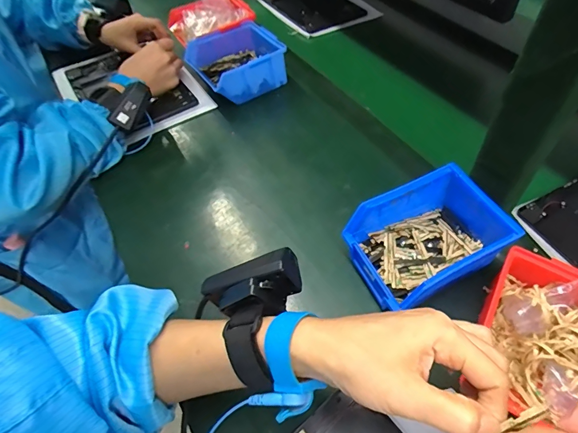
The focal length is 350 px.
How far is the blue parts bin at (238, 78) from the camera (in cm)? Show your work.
Edge pixels: (201, 77), (286, 48)
Real span ≈ 15.1 cm
Span in pixels = √((286 − 201)² + (77 − 48)²) = 90 px
Depth = focal length × real span ÷ span in pixels = 350 × 15.1 ÷ 90 = 58.7 cm
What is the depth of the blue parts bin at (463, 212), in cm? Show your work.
Edge pixels: (357, 272), (488, 196)
Real span ≈ 15.8 cm
Span in pixels = √((488 − 357)² + (272 − 196)²) = 151 px
Depth = focal length × real span ÷ span in pixels = 350 × 15.8 ÷ 151 = 36.6 cm
